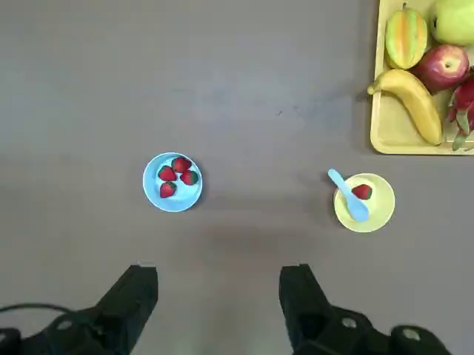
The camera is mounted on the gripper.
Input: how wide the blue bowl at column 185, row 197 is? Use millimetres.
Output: approximately 117mm
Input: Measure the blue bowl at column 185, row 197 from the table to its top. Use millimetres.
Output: approximately 39mm
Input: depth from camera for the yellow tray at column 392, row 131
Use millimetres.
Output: approximately 581mm
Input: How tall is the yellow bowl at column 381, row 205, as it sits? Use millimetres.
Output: approximately 44mm
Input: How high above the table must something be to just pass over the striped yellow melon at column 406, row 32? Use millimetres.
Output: approximately 63mm
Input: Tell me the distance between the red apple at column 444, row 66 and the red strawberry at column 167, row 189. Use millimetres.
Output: approximately 556mm
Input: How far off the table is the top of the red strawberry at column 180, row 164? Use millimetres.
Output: approximately 36mm
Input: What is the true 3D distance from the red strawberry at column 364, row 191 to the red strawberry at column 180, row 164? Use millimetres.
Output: approximately 371mm
